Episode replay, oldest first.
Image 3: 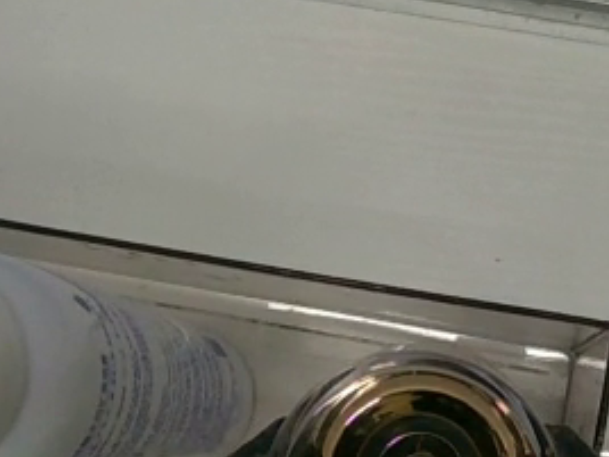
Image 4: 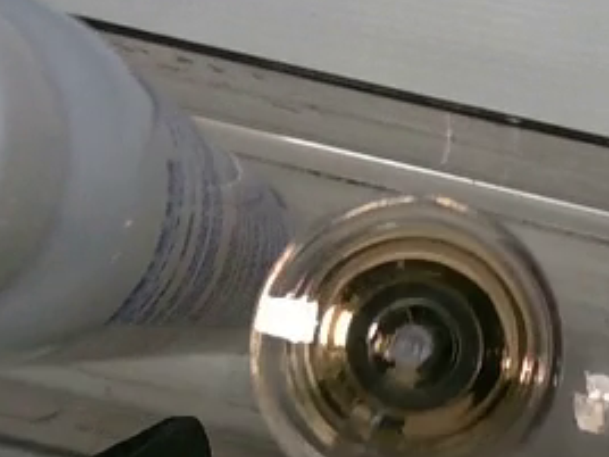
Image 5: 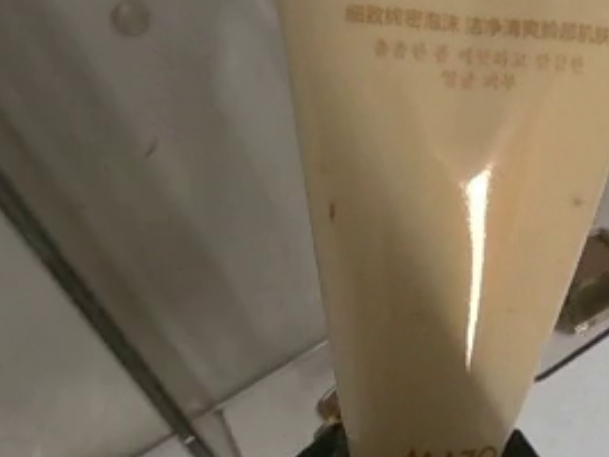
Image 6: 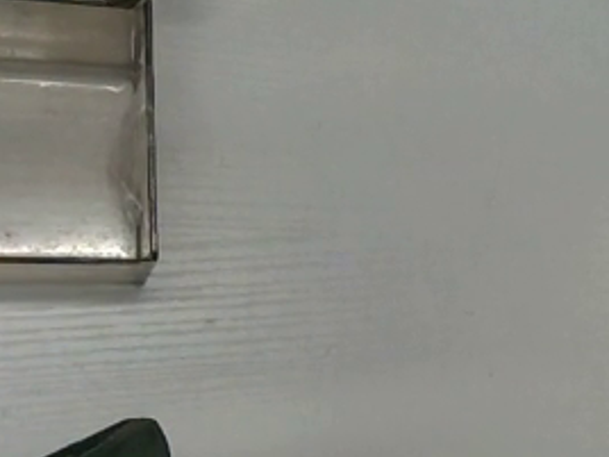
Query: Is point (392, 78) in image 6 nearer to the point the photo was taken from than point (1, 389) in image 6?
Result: No.
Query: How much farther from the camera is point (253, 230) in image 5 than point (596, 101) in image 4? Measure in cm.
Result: 4.8 centimetres.
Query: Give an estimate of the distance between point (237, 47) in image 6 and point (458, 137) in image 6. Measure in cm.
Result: Approx. 9.2 centimetres.
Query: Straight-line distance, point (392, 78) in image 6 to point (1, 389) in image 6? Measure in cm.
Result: Approx. 18.5 centimetres.
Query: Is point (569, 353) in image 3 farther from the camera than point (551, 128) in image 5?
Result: Yes.
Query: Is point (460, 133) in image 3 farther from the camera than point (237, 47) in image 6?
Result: No.
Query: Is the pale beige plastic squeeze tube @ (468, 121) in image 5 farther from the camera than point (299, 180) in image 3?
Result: No.
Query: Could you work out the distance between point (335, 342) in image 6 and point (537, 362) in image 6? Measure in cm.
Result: Approx. 8.6 centimetres.
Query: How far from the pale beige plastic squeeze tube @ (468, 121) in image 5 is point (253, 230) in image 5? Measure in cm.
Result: Approx. 17.3 centimetres.
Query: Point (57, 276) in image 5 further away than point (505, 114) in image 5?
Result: Yes.
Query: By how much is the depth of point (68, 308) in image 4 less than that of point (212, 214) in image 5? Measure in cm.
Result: 16.1 centimetres.
